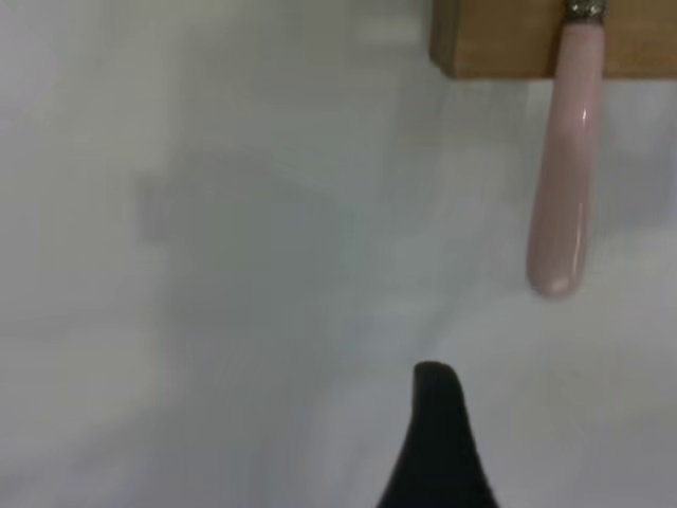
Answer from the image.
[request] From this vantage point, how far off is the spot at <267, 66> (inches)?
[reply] 7.1 inches
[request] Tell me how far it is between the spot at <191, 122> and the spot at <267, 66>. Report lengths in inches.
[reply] 1.1 inches
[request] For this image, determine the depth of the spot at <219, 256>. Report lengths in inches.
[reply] 8.0 inches
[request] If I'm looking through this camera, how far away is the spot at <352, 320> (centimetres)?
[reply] 21.5 centimetres
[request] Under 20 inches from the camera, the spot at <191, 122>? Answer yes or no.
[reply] yes
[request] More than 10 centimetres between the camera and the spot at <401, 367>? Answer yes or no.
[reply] yes
